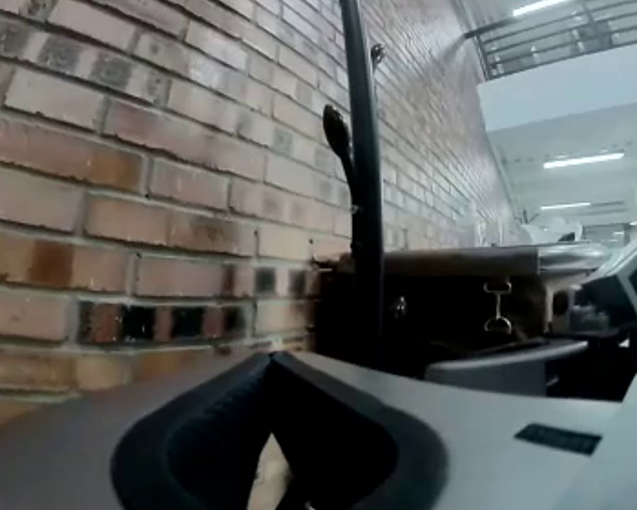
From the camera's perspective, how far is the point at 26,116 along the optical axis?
17.3cm

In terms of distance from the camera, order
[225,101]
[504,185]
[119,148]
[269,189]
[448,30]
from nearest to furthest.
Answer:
[119,148] < [225,101] < [269,189] < [448,30] < [504,185]

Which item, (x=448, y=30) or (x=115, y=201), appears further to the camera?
(x=448, y=30)

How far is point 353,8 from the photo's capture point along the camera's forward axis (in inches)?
9.31

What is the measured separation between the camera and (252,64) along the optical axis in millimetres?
407

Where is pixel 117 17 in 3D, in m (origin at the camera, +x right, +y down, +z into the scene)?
(-0.262, -0.318, 0.227)

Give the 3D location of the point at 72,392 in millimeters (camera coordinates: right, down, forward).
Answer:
(-272, 171, 231)

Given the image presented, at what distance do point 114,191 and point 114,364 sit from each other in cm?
21.1

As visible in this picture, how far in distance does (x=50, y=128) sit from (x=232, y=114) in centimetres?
26.2

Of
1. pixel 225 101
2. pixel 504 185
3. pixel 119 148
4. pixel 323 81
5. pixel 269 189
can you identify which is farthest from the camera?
pixel 504 185

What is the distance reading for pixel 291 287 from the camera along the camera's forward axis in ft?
1.610

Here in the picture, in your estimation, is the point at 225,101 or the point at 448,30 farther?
the point at 448,30

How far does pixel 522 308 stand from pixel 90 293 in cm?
49.6

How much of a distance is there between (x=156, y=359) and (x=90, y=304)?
0.362 feet

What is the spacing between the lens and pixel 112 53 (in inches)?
9.21

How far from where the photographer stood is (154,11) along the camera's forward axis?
0.263 metres

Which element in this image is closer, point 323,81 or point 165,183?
point 165,183

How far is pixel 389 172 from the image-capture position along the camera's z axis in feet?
2.606

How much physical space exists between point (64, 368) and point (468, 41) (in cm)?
487.8

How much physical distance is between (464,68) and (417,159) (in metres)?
2.346

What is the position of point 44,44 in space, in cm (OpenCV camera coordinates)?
(-31.5, -24.1, 16.8)

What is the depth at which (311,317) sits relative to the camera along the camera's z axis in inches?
21.00

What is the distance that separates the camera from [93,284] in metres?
0.251
